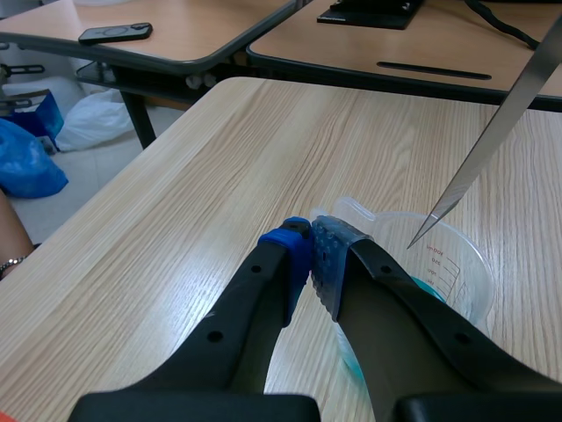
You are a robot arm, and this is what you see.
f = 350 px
Give the 3D distance separating pixel <18, 165> and pixel <440, 49>.
Answer:
about 165.7 cm
Could you estimate how far pixel <69, 291> is from the camera?
Answer:
about 30.7 cm
Between pixel <464, 288> and pixel <207, 217>, what's closest to the camera?
Answer:
pixel <464, 288>
Which of pixel <440, 49> and pixel <320, 251> is the camera farther from?
Answer:
pixel <440, 49>
Based on this photo, what's the distance between pixel <69, 291> and pixel <314, 122>?
Answer:
about 34.7 cm
What's the camera's distance to pixel <314, 122>?
Answer:
about 47.2 cm
How much distance separates the camera from pixel <18, 165>?
Answer:
about 146.6 cm
